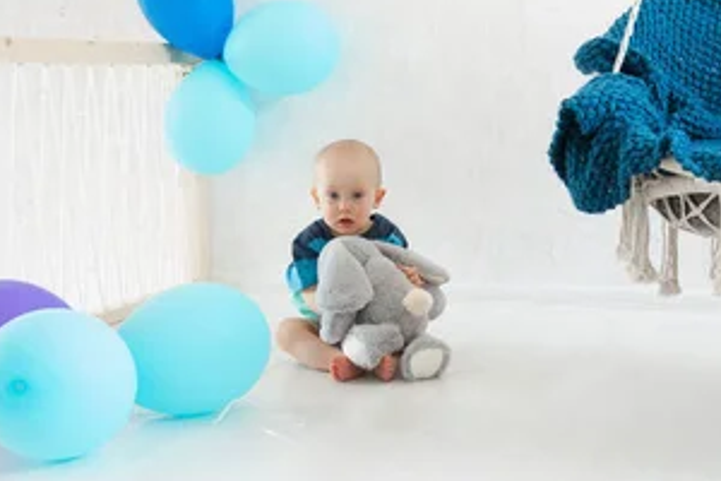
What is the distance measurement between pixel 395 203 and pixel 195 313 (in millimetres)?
1144

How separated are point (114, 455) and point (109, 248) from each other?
1.40m

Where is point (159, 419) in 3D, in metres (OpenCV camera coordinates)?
(-0.31, 0.28, 2.15)

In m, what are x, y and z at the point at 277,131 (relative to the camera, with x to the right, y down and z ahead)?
(-0.20, -0.26, 3.24)

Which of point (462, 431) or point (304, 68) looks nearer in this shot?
point (462, 431)

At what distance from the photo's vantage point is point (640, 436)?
1966mm

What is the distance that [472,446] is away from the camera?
1.95 metres

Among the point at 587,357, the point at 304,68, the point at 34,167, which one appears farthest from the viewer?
the point at 34,167

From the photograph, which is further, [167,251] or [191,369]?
[167,251]

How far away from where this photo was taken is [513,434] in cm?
201

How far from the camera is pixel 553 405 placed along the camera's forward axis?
2.16 meters

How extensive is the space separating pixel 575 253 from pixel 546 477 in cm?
128

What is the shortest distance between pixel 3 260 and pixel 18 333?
1.72 meters

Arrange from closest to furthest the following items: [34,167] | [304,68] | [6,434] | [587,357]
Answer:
[6,434] → [587,357] → [304,68] → [34,167]

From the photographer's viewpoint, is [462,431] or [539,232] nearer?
[462,431]

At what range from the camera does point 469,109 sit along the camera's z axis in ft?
10.0

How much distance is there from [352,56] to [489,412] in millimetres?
1253

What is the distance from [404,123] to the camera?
312 cm

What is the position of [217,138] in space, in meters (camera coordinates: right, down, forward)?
(-0.31, -0.22, 2.94)

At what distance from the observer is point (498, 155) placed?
120 inches

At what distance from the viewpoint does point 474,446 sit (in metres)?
1.95

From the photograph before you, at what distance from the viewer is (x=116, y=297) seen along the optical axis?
3332 millimetres

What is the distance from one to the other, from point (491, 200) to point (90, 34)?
1.09m
